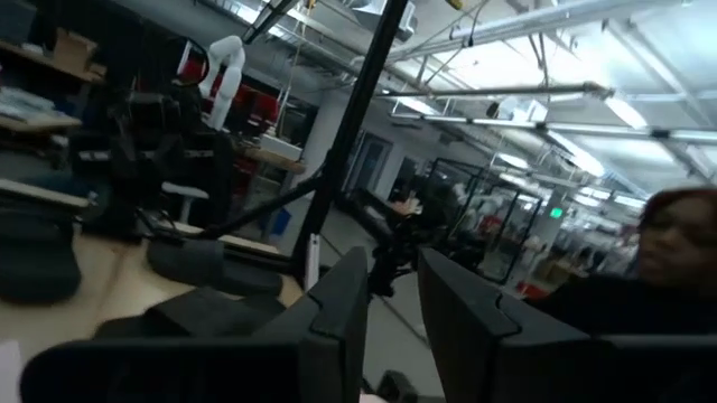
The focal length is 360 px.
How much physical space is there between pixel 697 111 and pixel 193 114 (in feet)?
14.485

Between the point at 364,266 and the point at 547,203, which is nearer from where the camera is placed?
the point at 364,266

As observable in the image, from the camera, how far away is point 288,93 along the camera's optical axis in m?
4.848

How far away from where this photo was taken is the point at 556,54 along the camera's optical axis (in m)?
3.410

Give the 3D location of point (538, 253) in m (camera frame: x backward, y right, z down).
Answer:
(-4.527, 2.225, 0.614)

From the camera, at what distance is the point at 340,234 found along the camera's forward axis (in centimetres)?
386.8

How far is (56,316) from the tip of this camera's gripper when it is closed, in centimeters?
46.9

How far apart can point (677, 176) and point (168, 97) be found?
17.428 feet

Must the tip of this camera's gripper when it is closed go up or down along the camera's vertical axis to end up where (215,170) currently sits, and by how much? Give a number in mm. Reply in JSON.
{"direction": "up", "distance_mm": 74}

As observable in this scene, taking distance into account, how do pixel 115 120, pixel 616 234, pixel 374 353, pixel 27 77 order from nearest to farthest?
pixel 115 120, pixel 374 353, pixel 27 77, pixel 616 234

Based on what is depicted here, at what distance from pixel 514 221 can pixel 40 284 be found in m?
4.881

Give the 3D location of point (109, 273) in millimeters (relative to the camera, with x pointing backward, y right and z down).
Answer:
(-532, -373, 102)

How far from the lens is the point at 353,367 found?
7.3 cm

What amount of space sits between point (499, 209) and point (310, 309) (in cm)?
503.5

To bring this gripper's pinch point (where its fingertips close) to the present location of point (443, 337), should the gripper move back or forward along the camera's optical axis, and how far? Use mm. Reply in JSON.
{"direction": "back", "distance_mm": 25}

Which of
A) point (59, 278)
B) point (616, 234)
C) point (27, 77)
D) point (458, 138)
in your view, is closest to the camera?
point (59, 278)

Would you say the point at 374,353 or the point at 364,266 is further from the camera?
the point at 374,353

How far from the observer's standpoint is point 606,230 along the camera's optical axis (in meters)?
4.334

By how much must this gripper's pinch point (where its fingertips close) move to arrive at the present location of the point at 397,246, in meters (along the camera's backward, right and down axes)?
(-0.817, 0.082, 0.089)

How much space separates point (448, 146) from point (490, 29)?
205.8 centimetres

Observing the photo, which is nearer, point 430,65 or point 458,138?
point 430,65

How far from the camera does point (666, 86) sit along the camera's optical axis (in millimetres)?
3253

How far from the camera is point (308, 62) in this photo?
15.965 ft

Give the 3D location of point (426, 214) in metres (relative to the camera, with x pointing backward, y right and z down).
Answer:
(-0.925, 0.166, 0.025)

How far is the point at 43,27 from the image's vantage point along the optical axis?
10.046ft

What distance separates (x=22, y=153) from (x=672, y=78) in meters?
5.505

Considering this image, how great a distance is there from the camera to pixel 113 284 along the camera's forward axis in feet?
1.665
